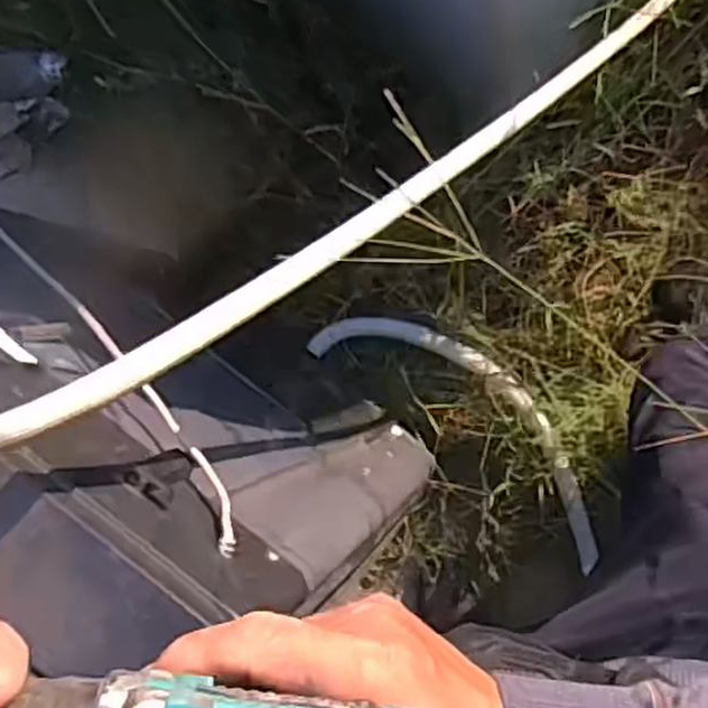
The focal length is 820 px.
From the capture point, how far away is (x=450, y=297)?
1289 millimetres

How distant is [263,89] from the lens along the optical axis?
1056 millimetres

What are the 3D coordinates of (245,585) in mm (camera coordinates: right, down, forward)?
(-63, 145, 519)

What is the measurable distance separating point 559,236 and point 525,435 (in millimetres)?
312

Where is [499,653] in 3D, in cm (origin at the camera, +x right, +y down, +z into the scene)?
(9.0, 18.2, 47.9)

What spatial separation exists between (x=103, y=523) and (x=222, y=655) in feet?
0.78

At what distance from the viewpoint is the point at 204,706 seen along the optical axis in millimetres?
229

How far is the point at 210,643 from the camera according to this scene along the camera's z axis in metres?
0.28

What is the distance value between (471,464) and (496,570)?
0.594 feet

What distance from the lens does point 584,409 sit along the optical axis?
126.1cm

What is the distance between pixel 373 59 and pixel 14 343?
0.59 meters

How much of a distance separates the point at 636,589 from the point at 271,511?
0.29 metres

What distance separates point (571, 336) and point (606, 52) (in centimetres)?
53.4

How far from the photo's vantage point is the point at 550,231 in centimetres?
123.5

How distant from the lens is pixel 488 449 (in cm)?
130.1

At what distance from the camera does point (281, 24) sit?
1006 millimetres

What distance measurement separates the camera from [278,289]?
54.8 cm

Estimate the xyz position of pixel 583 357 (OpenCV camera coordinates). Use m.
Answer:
(0.373, 0.008, 1.278)
